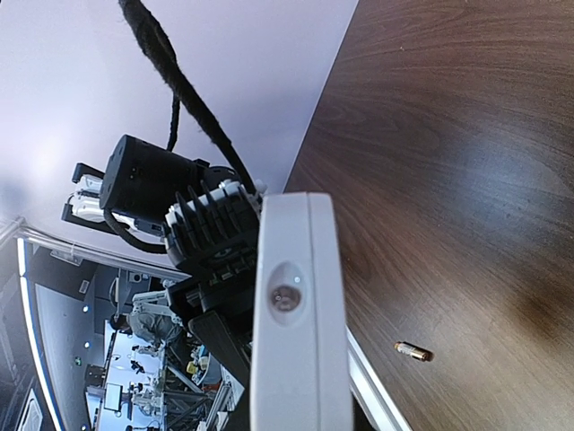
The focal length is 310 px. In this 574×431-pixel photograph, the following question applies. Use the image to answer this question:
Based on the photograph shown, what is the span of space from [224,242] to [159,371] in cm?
375.5

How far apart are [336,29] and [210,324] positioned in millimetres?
764

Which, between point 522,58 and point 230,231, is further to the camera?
point 522,58

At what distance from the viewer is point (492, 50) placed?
10.14 inches

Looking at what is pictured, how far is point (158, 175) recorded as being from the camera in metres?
0.185

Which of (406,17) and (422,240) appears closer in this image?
(422,240)

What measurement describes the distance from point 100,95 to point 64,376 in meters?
5.038

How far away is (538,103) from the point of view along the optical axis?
0.670ft

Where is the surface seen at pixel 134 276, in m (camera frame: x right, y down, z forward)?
(-0.582, 0.231, 1.009)

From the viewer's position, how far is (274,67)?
688 millimetres

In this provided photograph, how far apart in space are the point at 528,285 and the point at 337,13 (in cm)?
74.5

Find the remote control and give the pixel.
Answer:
(296,359)

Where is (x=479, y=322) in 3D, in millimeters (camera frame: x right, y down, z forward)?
(168, 97, 224)

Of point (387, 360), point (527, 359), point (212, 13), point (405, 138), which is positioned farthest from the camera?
point (212, 13)

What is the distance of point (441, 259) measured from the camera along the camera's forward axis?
0.939 ft

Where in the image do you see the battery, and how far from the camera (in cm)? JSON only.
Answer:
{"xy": [413, 352], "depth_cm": 27.4}

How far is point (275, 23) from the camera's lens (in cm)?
64.6

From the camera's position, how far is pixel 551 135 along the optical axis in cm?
19.1

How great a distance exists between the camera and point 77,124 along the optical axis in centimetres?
62.0
